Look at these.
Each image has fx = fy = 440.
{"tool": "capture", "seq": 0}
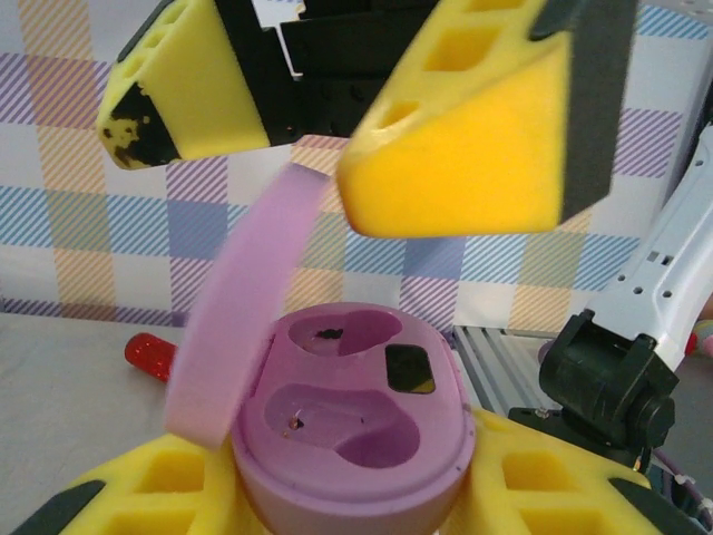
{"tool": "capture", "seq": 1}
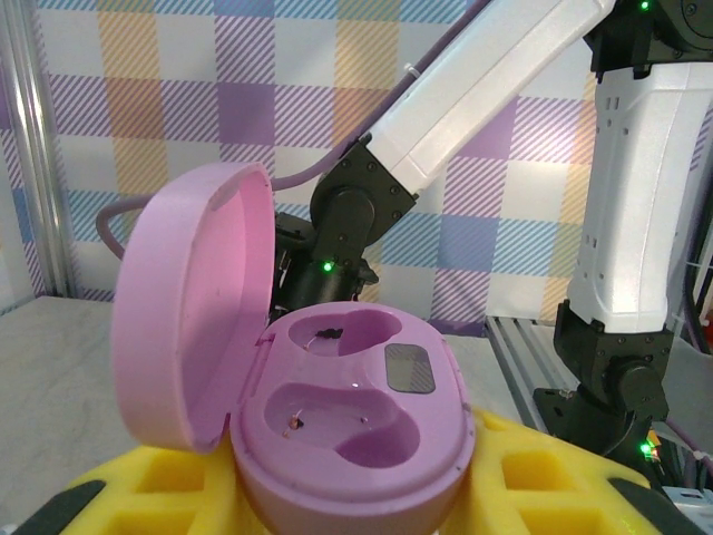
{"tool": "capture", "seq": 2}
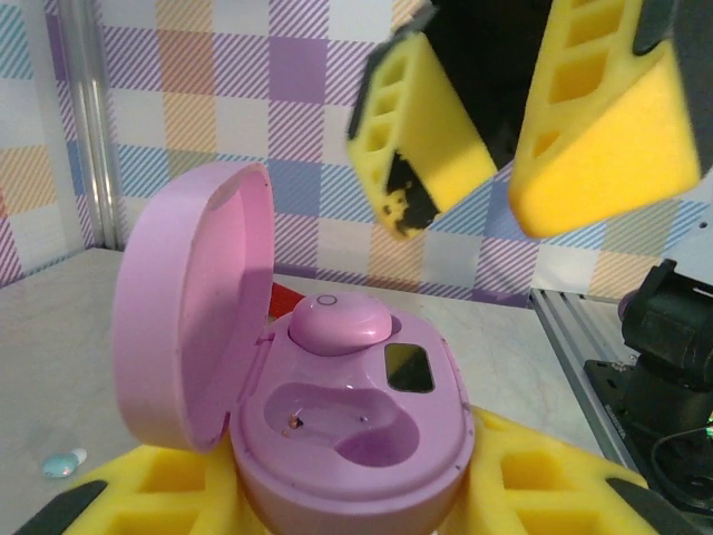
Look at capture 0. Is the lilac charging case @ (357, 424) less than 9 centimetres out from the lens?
Yes.
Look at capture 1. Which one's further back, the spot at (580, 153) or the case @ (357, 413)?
The spot at (580, 153).
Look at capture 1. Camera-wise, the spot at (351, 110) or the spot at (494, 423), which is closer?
The spot at (494, 423).
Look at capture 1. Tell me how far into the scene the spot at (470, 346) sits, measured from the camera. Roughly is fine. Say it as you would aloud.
Sixty-two centimetres.
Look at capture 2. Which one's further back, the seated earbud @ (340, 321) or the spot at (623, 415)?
The spot at (623, 415).
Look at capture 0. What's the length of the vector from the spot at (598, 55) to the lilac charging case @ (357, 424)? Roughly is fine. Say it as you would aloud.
Seven centimetres.
